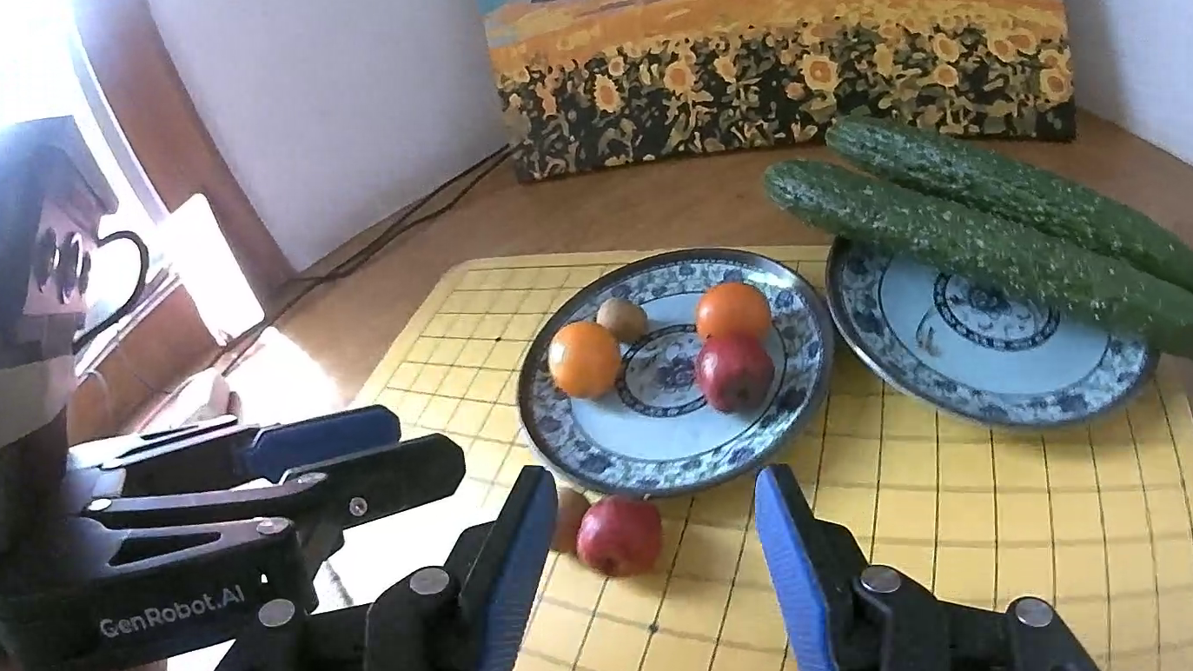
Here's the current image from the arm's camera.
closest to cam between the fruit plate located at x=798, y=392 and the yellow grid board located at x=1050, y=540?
yellow grid board
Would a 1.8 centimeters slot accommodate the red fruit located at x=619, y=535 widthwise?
No.
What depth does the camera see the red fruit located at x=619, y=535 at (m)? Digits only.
0.170
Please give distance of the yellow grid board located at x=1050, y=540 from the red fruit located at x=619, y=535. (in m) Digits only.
0.157
